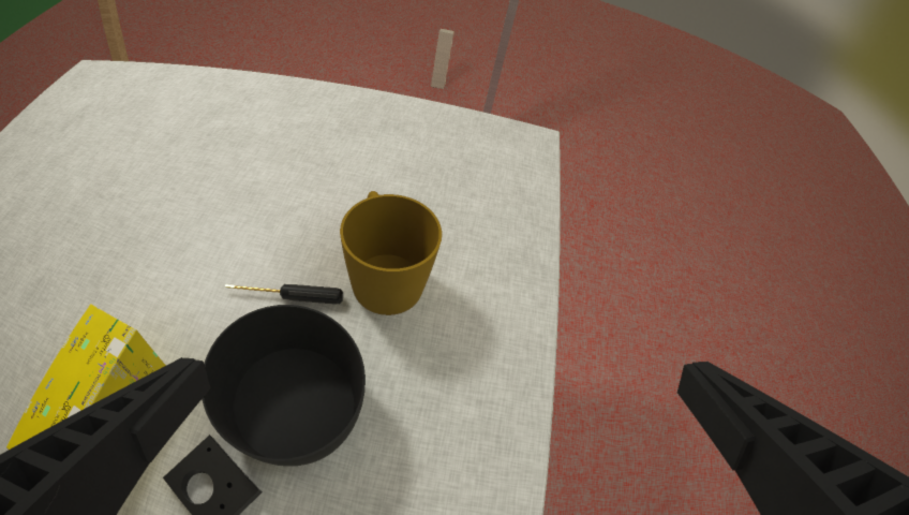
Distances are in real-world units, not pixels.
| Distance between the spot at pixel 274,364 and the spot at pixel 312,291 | 3 in |
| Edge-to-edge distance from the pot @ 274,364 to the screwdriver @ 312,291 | 2 in |
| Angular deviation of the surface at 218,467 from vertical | 90° |
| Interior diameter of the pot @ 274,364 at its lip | 5 in |
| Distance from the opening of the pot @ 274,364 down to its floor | 2 in |
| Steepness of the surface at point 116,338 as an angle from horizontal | 0° |
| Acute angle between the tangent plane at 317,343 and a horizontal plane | 77° |
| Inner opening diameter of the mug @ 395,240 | 3 in |
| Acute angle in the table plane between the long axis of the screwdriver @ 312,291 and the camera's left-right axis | 2° |
